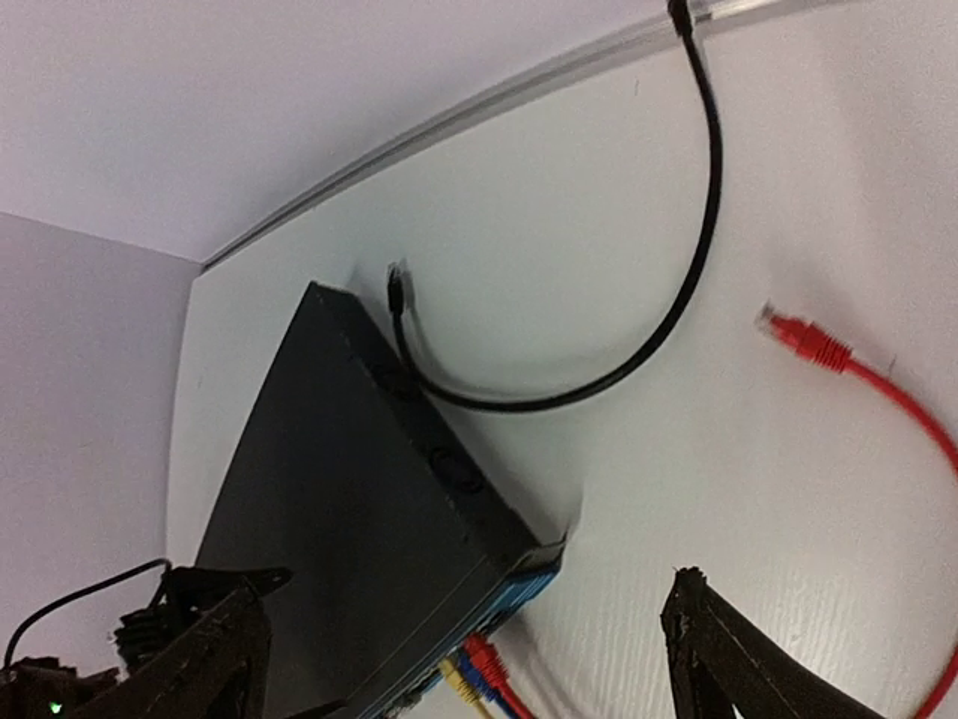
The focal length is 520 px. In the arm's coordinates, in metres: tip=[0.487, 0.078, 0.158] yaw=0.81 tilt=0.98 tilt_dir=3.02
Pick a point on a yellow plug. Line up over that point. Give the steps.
Yellow plug: at (446, 667)
Spot straight below the gripper: (703, 538)
Offset right in the picture ≈ -0.138 m
Offset up in the picture ≈ -0.075 m
Picture right, in the arm's axes = (cos(yaw), sin(yaw)) = (cos(0.81), sin(0.81)) = (0.689, 0.724)
Picture up, in the arm's axes = (-sin(yaw), cos(yaw)) = (-0.724, 0.689)
Move = offset right * picture right + offset up * picture up = -0.138 * (0.689, 0.724) + (-0.075) * (-0.724, 0.689) = (-0.041, -0.152) m
Goal = tip + move = (0.487, 0.078) + (-0.041, -0.152) = (0.446, -0.074) m
Distance to move = sqrt((-0.041)^2 + (-0.152)^2) = 0.157 m
Lined up before moving (within 0.02 m)? 0.157 >= 0.02, so no
